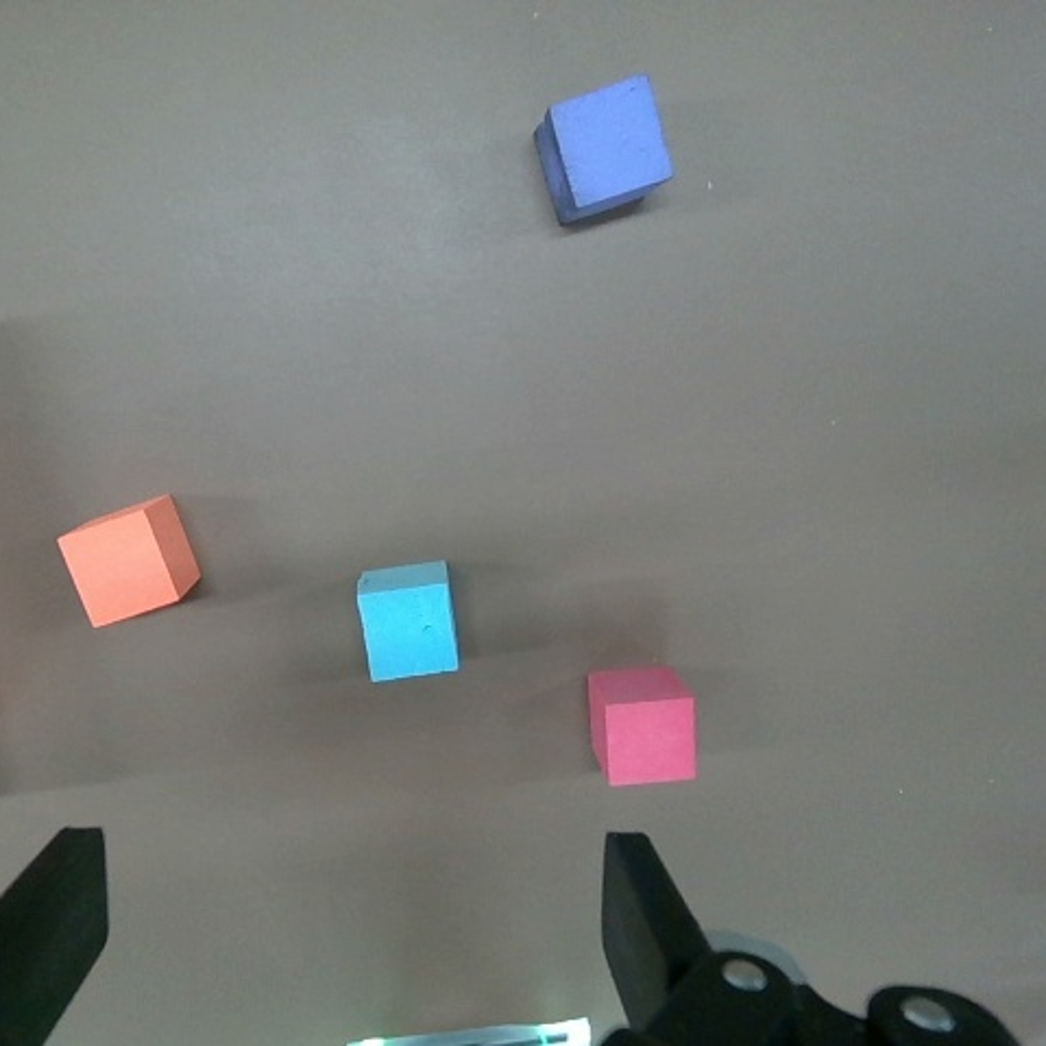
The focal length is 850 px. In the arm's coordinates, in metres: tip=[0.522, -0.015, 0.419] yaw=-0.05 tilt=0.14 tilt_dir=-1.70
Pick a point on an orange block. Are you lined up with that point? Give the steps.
Orange block: at (131, 565)
Going straight down, the gripper lands at: (403, 480)
Offset right in the picture ≈ -0.170 m
Offset up in the picture ≈ -0.042 m
Picture right, in the arm's axes = (cos(yaw), sin(yaw)) = (cos(-0.05), sin(-0.05)) = (0.999, -0.050)
Picture up, in the arm's axes = (-sin(yaw), cos(yaw)) = (0.050, 0.999)
Move = offset right * picture right + offset up * picture up = -0.170 * (0.999, -0.050) + (-0.042) * (0.050, 0.999) = (-0.172, -0.033) m
Goal = tip + move = (0.522, -0.015) + (-0.172, -0.033) = (0.350, -0.048) m
Length of the move = sqrt((-0.172)^2 + (-0.033)^2) = 0.175 m
Lined up (within 0.02 m)? 0.175 >= 0.02, so no
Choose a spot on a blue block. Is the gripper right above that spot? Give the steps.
Blue block: at (602, 147)
Going straight down, the gripper lands at: (403, 480)
Offset right in the picture ≈ 0.118 m
Offset up in the picture ≈ 0.200 m
Picture right, in the arm's axes = (cos(yaw), sin(yaw)) = (cos(-0.05), sin(-0.05)) = (0.999, -0.050)
Picture up, in the arm's axes = (-sin(yaw), cos(yaw)) = (0.050, 0.999)
Move = offset right * picture right + offset up * picture up = 0.118 * (0.999, -0.050) + 0.200 * (0.050, 0.999) = (0.128, 0.194) m
Goal = tip + move = (0.522, -0.015) + (0.128, 0.194) = (0.650, 0.179) m
Length of the move = sqrt(0.128^2 + 0.194^2) = 0.232 m
Lined up (within 0.02 m)? 0.232 >= 0.02, so no
